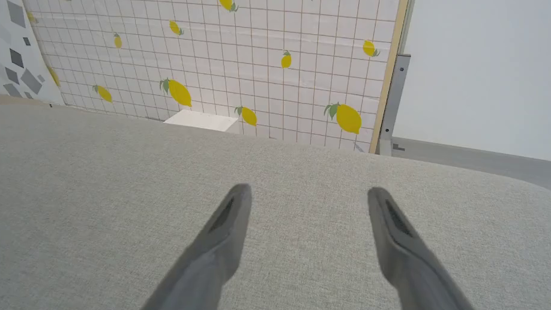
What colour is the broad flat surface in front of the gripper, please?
Grey

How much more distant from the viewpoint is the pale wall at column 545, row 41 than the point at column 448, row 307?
71.5 centimeters.

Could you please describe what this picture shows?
Two dark gripper fingers reach over a plain grey surface, with a lemon-patterned grid panel and a plain pale panel standing behind it.

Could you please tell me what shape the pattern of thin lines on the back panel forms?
A grid of squares

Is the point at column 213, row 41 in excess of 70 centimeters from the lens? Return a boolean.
True

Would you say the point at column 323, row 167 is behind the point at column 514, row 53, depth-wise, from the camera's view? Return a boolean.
False

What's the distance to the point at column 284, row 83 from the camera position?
90.7 centimeters.

